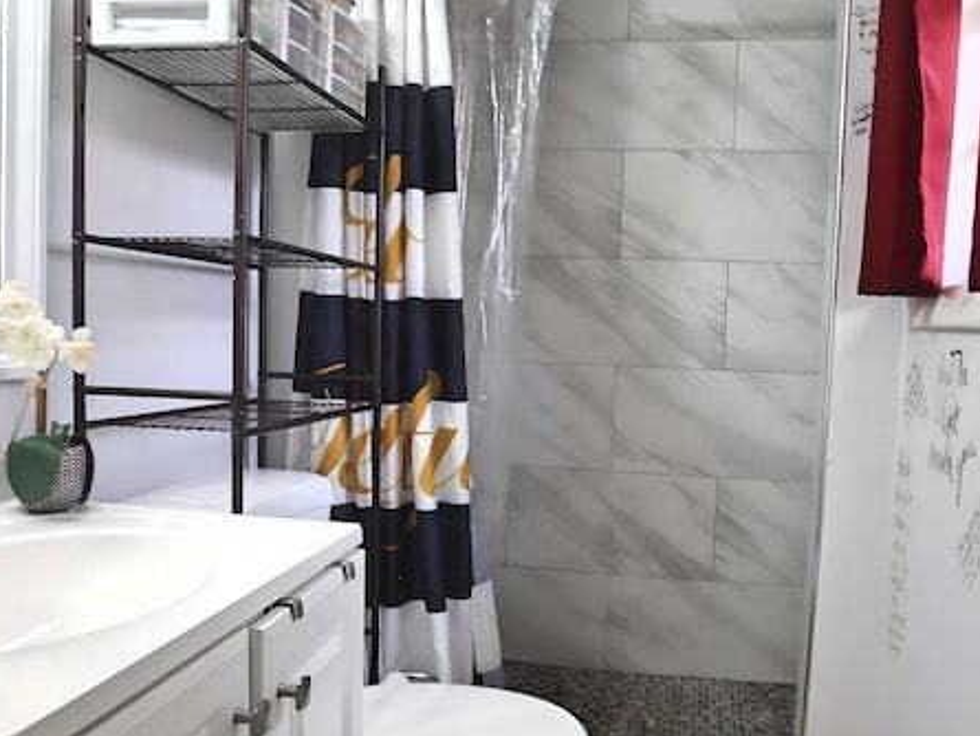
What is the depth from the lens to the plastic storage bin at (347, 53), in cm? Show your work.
Edge pixels: (346, 12), (346, 106)
Actual size across the view: about 18.5 cm
Size in pixels = 106 - 12 = 94 px
Focal length: about 850 px
Depth = focal length * actual size / size in pixels = 850 * 18.5 / 94 = 167.3 cm
